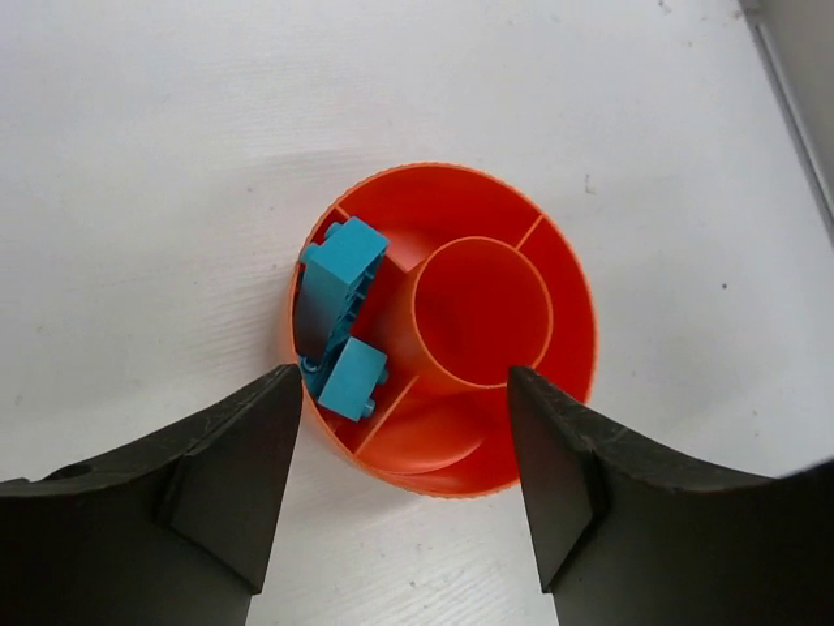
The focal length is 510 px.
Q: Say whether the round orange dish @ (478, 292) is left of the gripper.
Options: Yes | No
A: No
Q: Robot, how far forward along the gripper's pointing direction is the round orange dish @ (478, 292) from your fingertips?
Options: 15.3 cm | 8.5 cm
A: 8.5 cm
